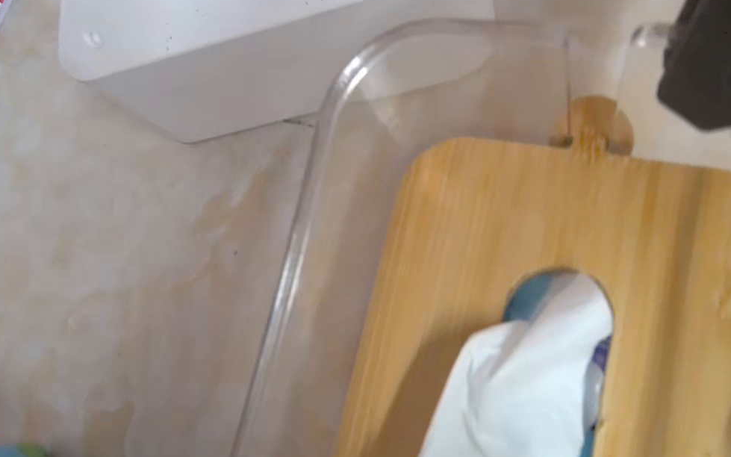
| measured depth of point 214,352 | 24.6 cm |
| sensor-to-point 637,243 distance | 12.6 cm |
| which farther point 122,271 or point 453,238 | Point 122,271 |
